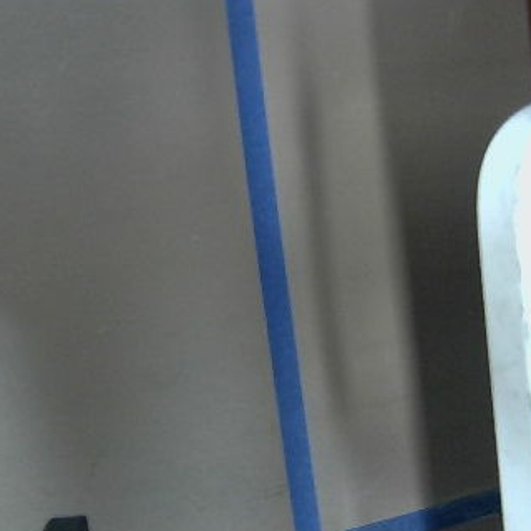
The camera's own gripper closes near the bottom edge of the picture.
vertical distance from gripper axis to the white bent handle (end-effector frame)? Up 77 mm.
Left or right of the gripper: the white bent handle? Right.
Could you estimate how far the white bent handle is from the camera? 131 mm.
